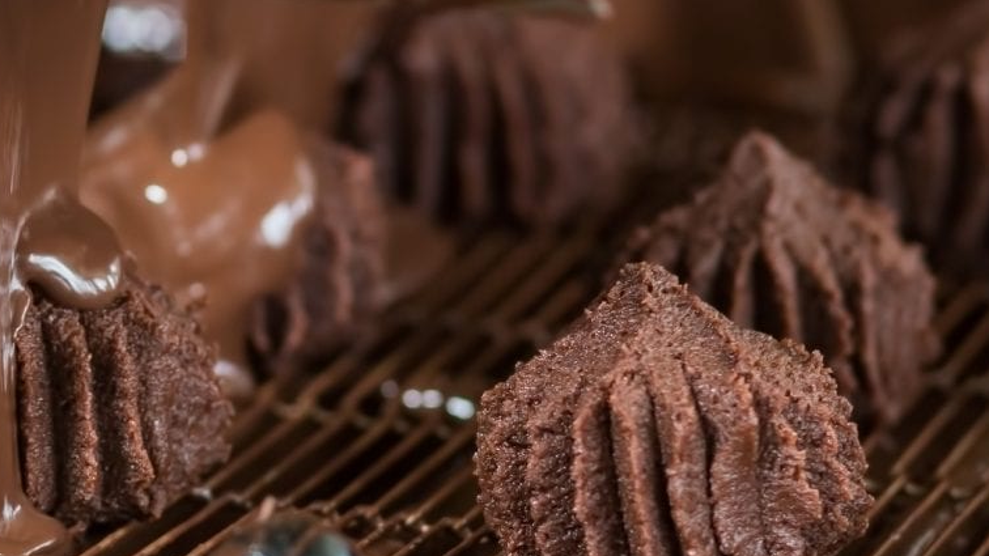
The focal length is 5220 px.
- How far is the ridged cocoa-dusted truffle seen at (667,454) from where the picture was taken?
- Its depth is about 44.0 centimeters.
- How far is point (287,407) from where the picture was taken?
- Its depth is about 49.0 centimeters.
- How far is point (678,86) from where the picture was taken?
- Its depth is about 58.7 centimeters.
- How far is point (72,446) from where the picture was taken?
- Its depth is about 45.3 centimeters.
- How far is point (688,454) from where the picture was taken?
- Its depth is about 44.0 centimeters.
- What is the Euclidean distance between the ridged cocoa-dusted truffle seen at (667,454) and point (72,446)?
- Approximately 5.2 centimeters.
